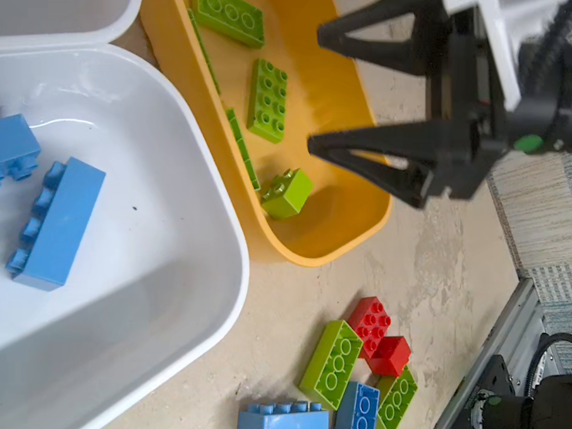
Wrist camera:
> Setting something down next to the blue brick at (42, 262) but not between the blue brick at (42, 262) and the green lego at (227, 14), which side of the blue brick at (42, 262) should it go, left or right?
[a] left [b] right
[a] left
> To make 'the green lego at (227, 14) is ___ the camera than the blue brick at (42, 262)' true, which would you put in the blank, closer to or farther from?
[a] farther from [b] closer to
[a] farther from
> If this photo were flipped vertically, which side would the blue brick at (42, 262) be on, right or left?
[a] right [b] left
[b] left
